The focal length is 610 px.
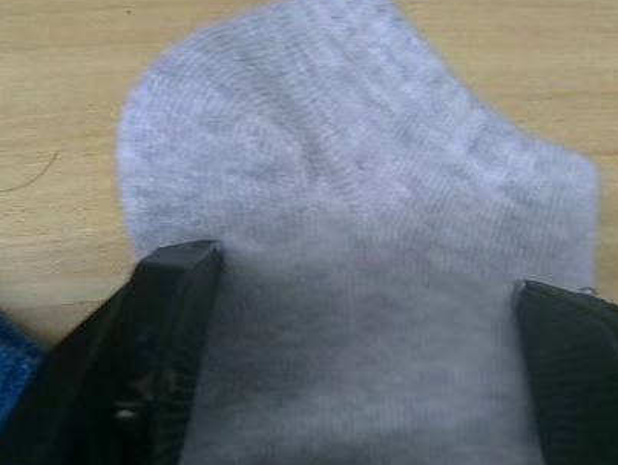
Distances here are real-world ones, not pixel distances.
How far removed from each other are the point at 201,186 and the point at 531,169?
0.065m

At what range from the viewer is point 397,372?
9.9 centimetres

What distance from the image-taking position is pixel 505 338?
4.01 inches

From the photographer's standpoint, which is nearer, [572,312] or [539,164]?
[572,312]

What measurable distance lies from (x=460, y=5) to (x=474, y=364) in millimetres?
83

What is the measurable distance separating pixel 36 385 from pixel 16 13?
0.299ft

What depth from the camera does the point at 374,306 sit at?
102 mm

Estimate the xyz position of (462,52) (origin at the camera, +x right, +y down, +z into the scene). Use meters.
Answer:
(0.034, -0.040, 0.132)

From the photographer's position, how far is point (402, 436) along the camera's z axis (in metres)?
0.095

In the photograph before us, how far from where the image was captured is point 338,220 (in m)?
0.105

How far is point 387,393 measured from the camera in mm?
98

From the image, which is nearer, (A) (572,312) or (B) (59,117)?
(A) (572,312)

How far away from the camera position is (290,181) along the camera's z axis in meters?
0.107

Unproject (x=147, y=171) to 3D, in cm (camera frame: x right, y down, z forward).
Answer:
(-2.9, -1.1, 11.2)

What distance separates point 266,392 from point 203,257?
2.4 centimetres

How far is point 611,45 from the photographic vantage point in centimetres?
14.1

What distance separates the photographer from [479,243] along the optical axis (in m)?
0.106

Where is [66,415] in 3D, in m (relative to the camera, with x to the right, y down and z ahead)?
(-0.025, 0.019, 0.061)

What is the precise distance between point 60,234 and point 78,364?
4.9 centimetres
